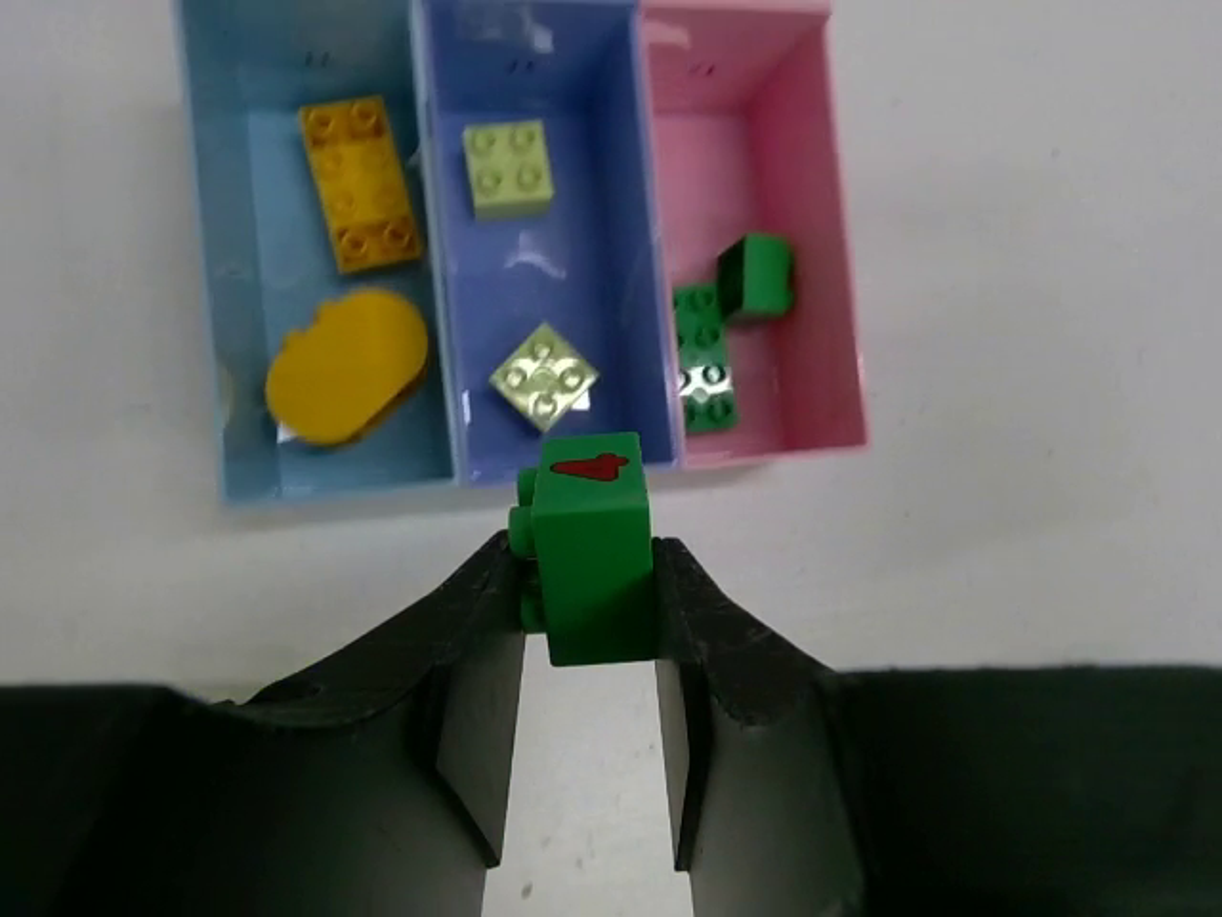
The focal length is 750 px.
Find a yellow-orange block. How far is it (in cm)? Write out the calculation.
Position in the image: (350, 144)
Edge pixels: (338, 101), (381, 264)
Apparent span = √((381 − 338)² + (264 − 101)²) = 169 px
Real span ≈ 6.4 cm
Depth = focal length × real span / apparent span = 750 × 6.4 / 169 = 28.4 cm
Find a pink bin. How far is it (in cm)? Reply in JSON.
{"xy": [739, 86], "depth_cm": 31.8}
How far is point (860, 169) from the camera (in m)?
0.357
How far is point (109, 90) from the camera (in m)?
0.288
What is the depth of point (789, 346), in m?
0.325
